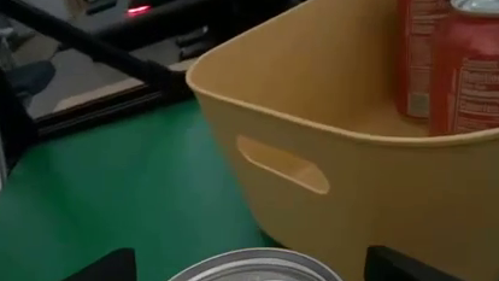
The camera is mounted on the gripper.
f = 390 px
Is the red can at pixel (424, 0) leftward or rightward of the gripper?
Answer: Right, I think.
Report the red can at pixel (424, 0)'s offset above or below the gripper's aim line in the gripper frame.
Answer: It's 0.088 m up.
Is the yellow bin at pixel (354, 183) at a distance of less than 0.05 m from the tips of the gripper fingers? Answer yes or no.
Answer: no
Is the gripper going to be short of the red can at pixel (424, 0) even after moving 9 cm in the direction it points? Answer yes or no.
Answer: yes
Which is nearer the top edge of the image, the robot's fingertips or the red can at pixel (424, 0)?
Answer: The red can at pixel (424, 0) is nearer the top of the image than the robot's fingertips.
